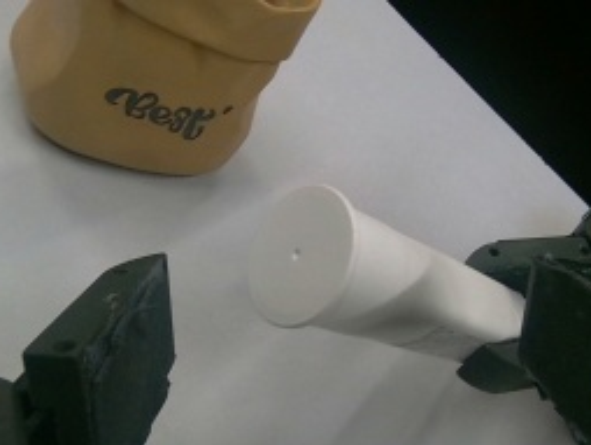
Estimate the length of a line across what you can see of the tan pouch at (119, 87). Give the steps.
True size: about 7.7 cm
Edges: (22, 87), (264, 87)
Size in pixels = 264 - 22 = 242 px
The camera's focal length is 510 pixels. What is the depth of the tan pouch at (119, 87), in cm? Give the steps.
Distance from the camera = focal length * true size / size in pixels = 510 * 7.7 / 242 = 16.2 cm
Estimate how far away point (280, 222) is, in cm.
9.6
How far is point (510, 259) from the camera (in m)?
0.142
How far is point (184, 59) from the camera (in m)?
0.147
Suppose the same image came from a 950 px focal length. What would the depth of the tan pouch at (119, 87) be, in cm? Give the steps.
Distance from the camera = focal length * true size / size in pixels = 950 * 7.7 / 242 = 30.2 cm
